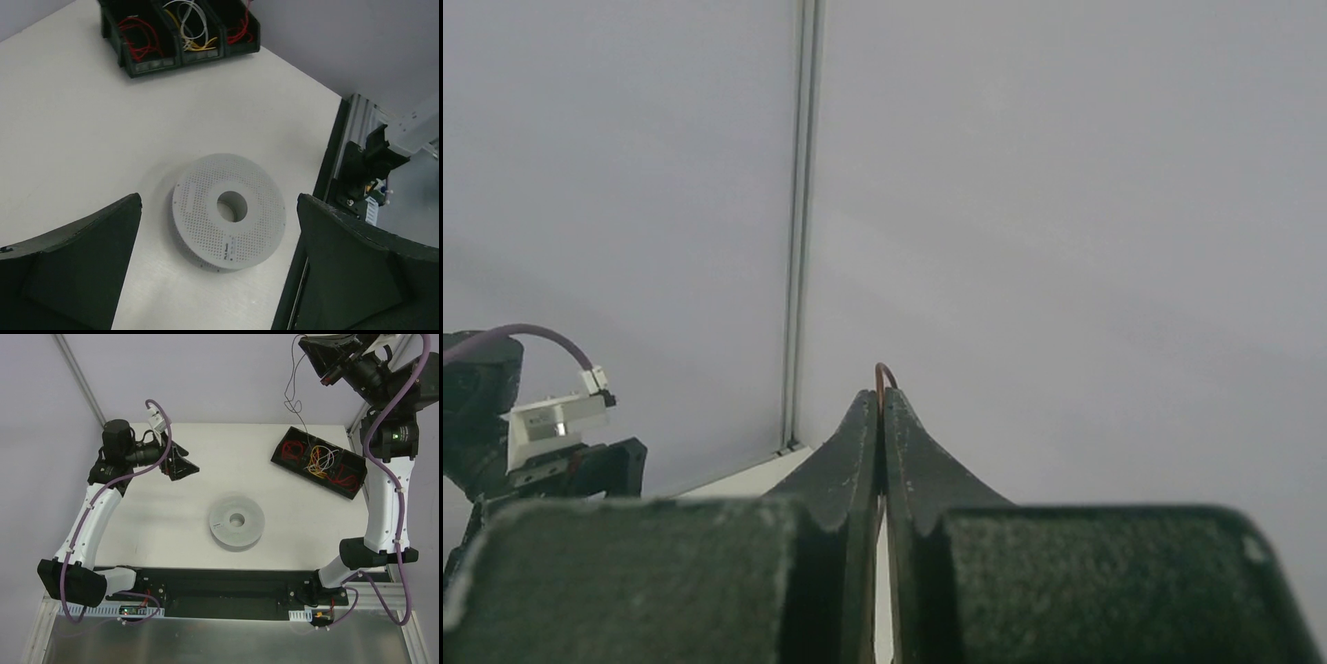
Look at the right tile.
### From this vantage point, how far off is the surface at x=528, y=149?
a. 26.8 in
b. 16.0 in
a. 26.8 in

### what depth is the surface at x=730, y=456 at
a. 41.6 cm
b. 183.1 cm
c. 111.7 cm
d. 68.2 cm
c. 111.7 cm

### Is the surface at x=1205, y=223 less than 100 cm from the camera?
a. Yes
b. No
a. Yes

